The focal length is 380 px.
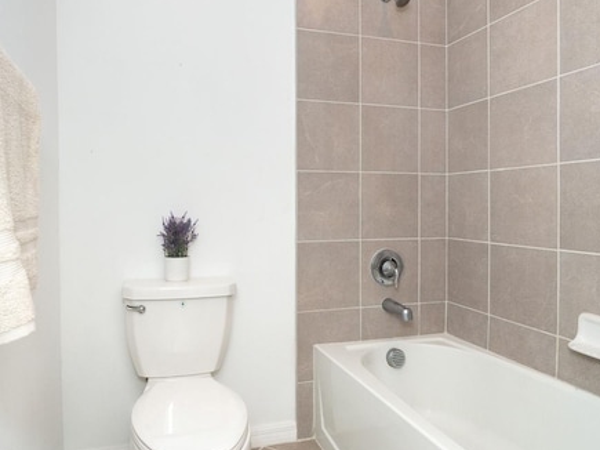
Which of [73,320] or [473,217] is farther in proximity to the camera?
[473,217]

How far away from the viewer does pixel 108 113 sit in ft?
4.65

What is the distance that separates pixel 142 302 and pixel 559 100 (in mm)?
1654

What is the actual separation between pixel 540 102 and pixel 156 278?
1.61 m

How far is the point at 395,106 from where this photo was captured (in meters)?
1.82

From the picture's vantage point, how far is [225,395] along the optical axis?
127 cm

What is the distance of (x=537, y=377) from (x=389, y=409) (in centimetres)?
59

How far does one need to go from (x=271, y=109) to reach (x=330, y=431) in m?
1.39

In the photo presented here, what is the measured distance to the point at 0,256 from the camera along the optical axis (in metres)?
0.48

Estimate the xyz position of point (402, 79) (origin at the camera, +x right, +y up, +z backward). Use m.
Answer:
(0.47, 0.68, -1.83)

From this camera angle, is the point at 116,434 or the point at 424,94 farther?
the point at 424,94

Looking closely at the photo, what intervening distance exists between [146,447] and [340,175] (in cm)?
125

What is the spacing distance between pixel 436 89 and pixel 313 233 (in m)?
0.92

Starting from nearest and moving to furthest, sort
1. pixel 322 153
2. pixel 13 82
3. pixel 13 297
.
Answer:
1. pixel 13 297
2. pixel 13 82
3. pixel 322 153

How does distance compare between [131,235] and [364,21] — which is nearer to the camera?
[131,235]

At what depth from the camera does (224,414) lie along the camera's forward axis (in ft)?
3.84

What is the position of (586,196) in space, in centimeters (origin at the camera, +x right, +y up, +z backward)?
(93, 10, -138)

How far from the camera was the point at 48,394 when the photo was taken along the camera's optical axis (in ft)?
4.11

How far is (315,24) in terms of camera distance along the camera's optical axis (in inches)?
65.8

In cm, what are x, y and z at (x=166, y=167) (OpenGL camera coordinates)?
(-55, 24, -150)

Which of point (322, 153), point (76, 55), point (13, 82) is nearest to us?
point (13, 82)

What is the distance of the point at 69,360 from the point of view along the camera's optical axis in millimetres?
1440

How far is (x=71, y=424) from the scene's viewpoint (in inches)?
57.6
